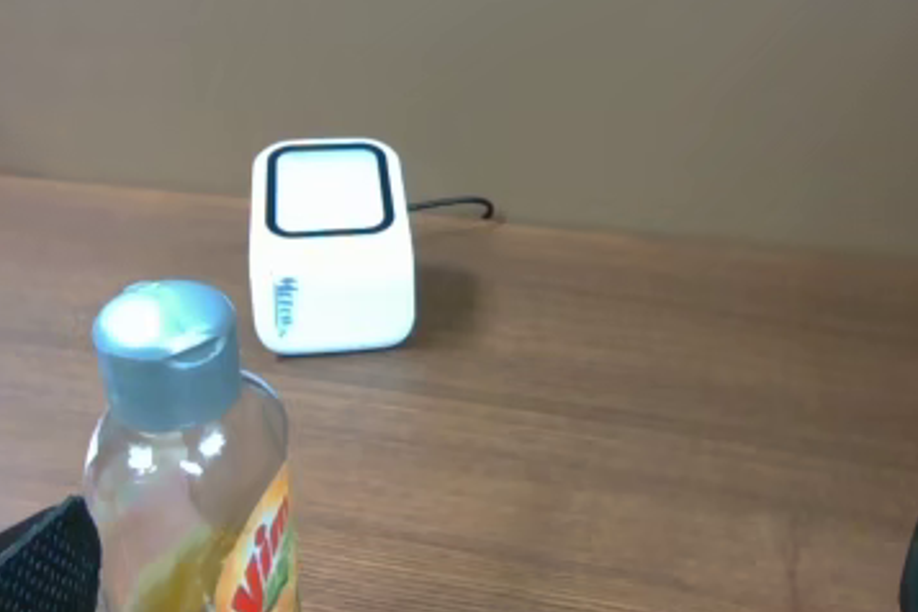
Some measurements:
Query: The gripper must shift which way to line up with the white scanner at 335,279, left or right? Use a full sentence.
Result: To line up with the white scanner at 335,279, the gripper must shift left.
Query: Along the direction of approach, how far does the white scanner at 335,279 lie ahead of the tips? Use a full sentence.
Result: In the gripper's forward direction, the gap from the tips to the white scanner at 335,279 measures 332 millimeters.
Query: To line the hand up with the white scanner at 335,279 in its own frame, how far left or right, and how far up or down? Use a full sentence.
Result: Move the gripper 92 millimeters to the left and 135 millimeters down.
